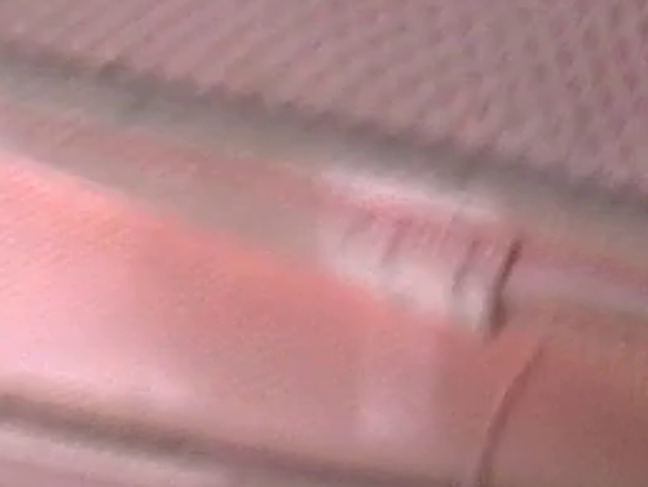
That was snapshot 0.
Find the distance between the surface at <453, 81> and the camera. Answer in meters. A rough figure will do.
0.07
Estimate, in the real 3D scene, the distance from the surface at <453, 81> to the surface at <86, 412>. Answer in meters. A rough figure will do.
0.05
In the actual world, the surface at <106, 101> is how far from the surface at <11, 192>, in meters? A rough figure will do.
0.03
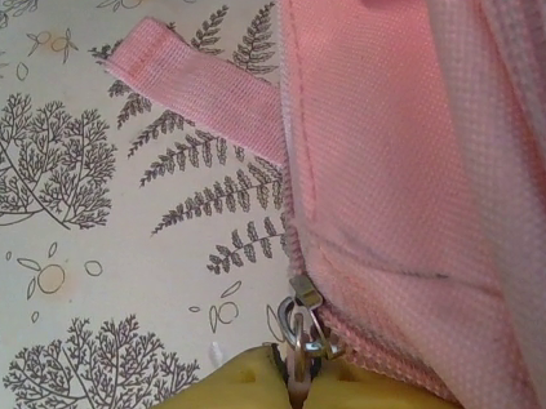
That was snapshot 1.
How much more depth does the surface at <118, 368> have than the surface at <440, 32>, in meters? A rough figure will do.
0.07
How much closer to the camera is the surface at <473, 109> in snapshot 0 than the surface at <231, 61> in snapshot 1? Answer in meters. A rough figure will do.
0.11
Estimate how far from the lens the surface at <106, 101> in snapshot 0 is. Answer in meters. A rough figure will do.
0.07
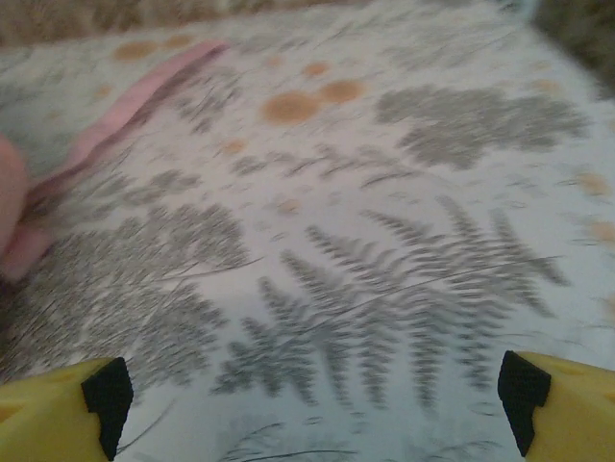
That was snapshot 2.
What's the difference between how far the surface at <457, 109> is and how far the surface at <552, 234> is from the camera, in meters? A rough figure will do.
0.07
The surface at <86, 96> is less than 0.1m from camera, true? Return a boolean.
false
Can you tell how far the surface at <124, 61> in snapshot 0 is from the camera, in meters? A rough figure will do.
0.07
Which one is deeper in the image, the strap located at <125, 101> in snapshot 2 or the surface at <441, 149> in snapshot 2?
strap located at <125, 101> in snapshot 2
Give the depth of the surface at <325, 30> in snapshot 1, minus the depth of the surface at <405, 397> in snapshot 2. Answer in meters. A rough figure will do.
-0.04
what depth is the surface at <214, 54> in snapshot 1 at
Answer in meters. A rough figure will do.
0.18
